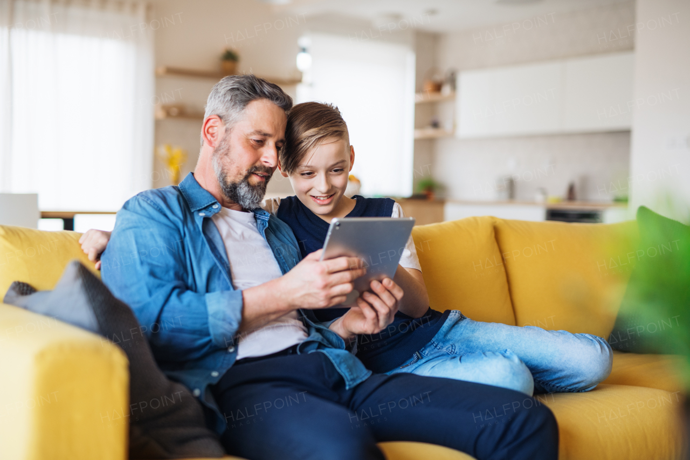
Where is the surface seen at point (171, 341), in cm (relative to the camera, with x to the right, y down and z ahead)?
(-36, 23, 125)

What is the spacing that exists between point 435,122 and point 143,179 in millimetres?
3306

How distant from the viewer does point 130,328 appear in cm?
108

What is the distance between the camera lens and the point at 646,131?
14.4ft

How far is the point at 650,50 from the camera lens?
14.4 feet

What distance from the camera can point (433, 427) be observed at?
1.32 m

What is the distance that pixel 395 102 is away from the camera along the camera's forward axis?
6.95 metres

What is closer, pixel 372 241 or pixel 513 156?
pixel 372 241

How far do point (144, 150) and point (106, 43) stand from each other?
0.93 metres

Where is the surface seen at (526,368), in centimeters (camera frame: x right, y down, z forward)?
(44, 33, 147)

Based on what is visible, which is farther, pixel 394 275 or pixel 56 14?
pixel 56 14

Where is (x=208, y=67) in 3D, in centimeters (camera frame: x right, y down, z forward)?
(-128, -152, 570)

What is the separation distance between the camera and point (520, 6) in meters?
5.71

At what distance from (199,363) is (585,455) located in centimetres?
93

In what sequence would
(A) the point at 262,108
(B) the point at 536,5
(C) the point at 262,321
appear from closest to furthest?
(C) the point at 262,321
(A) the point at 262,108
(B) the point at 536,5

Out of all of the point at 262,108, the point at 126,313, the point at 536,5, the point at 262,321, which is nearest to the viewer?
the point at 126,313

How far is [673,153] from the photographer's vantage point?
14.0ft

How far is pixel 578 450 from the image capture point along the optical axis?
144 cm

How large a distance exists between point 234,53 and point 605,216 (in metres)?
3.52

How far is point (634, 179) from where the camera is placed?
14.4ft

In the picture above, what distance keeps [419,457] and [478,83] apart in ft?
18.1

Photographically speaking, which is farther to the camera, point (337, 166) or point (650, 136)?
point (650, 136)

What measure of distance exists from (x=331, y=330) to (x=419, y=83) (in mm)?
5959
